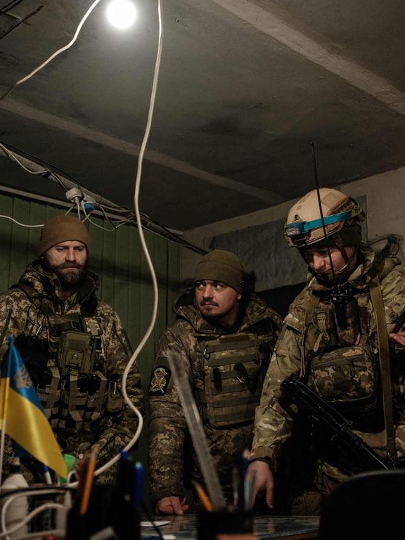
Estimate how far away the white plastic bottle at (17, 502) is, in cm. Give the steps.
Edge pixels: (14, 458), (14, 539)
Real span across the view ≈ 17.5 cm
Apparent span = 539 − 458 = 81 px
Focal length ≈ 610 px
Distance from the camera = focal length × real span ÷ apparent span = 610 × 17.5 ÷ 81 = 131.8 cm
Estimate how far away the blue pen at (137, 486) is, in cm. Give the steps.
Edge pixels: (139, 461), (138, 506)
Real span across the view ≈ 7.4 cm
Apparent span = √((139 − 138)² + (506 − 461)²) = 45 px
Distance from the camera = focal length × real span ÷ apparent span = 610 × 7.4 ÷ 45 = 100.3 cm
